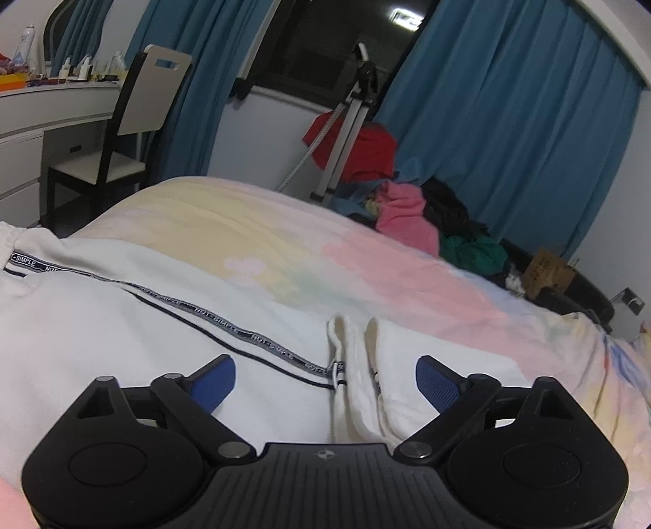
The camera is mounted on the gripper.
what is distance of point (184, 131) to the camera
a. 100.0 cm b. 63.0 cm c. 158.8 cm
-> c
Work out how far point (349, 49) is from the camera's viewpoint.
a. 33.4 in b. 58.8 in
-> b
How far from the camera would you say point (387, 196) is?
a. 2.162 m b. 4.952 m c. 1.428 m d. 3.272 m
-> c
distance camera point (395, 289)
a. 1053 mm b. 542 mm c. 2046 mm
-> b
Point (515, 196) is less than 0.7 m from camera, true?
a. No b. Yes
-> a
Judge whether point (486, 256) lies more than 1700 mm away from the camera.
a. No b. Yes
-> a
